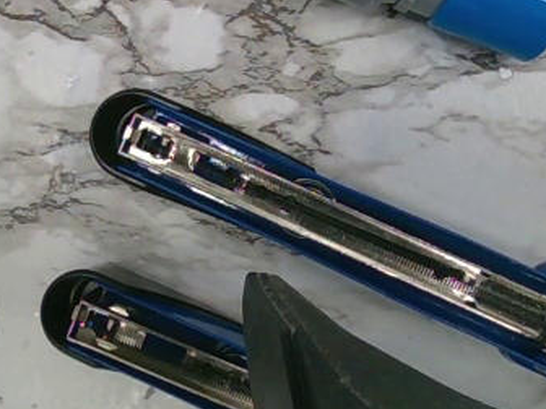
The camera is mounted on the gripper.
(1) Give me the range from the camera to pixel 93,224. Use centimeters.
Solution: Roughly 22.9cm.
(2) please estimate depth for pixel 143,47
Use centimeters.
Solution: The depth is 22.5cm.
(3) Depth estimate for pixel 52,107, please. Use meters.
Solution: Looks like 0.227m.
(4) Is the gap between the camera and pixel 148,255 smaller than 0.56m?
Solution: Yes
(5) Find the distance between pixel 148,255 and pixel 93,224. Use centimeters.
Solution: Looks like 2.1cm.
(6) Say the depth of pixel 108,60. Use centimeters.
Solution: 22.6cm or so.
